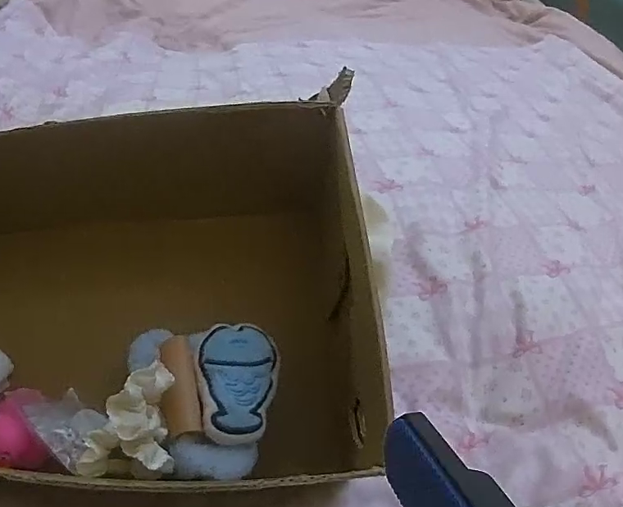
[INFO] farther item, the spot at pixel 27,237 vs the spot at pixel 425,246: The spot at pixel 425,246.
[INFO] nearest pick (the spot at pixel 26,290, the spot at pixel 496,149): The spot at pixel 26,290.
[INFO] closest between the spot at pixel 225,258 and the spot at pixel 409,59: The spot at pixel 225,258.
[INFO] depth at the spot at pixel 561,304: 14.6 inches.
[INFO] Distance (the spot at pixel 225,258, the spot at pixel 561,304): 10.5 inches.
